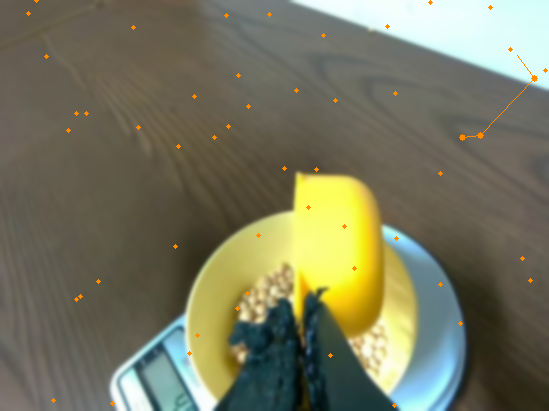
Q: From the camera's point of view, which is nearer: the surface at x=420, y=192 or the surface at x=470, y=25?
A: The surface at x=420, y=192.
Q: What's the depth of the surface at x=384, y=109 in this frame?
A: Looks like 0.41 m.
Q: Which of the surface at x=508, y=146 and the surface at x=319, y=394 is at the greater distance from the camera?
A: Looks like the surface at x=508, y=146.
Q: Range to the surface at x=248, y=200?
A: That's 0.36 m.
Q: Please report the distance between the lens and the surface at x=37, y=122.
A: Looks like 0.51 m.
